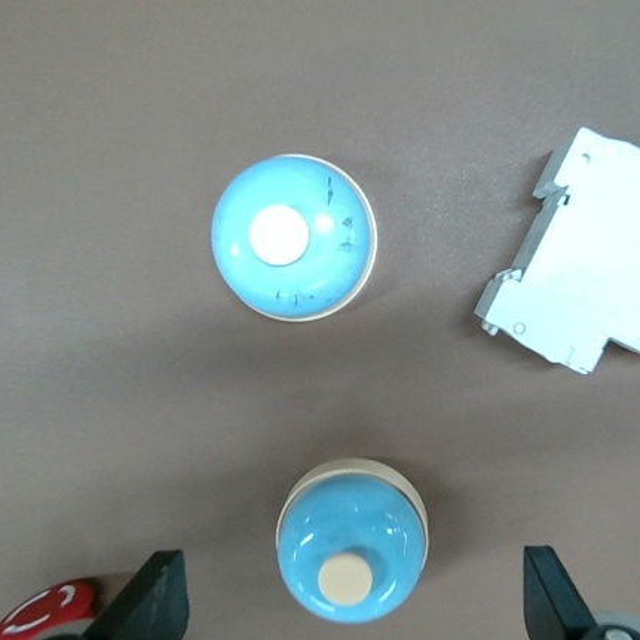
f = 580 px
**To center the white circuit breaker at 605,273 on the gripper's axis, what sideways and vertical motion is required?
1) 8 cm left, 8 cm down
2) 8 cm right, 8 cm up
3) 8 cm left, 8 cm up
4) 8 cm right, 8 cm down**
2)

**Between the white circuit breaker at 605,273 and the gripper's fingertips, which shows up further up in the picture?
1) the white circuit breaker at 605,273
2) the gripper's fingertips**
1)

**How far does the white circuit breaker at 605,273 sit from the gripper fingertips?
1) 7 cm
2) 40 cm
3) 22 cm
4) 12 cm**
4)

